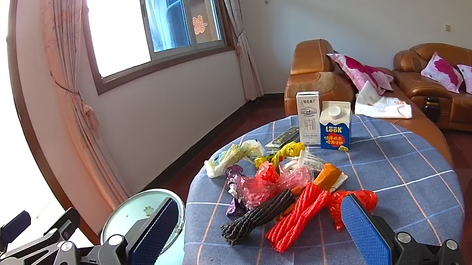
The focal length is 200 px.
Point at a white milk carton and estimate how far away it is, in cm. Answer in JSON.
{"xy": [308, 118], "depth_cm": 47.7}
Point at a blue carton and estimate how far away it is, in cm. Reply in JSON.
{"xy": [335, 129], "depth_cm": 44.5}
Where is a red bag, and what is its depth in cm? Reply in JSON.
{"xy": [368, 199], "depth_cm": 26.0}
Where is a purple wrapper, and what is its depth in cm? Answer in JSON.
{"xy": [236, 188], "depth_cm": 32.9}
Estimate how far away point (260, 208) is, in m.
0.285
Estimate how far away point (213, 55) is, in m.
2.044
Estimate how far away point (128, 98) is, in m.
1.166
